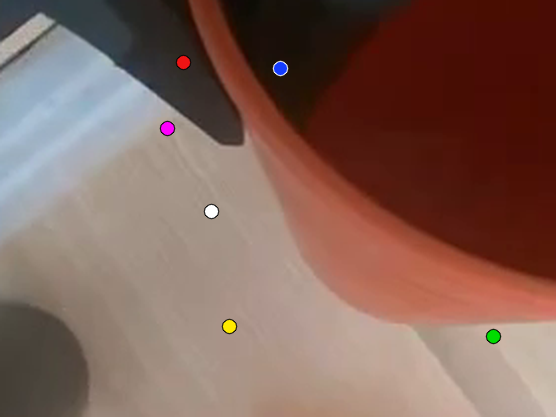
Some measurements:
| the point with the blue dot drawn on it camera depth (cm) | 8 |
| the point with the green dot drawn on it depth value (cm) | 38 |
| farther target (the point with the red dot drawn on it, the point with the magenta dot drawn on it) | point with the magenta dot drawn on it |
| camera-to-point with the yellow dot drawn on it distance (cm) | 24 |
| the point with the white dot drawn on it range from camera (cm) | 23 |
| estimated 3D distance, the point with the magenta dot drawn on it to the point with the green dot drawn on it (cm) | 25 |
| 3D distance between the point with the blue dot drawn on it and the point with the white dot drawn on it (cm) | 16 |
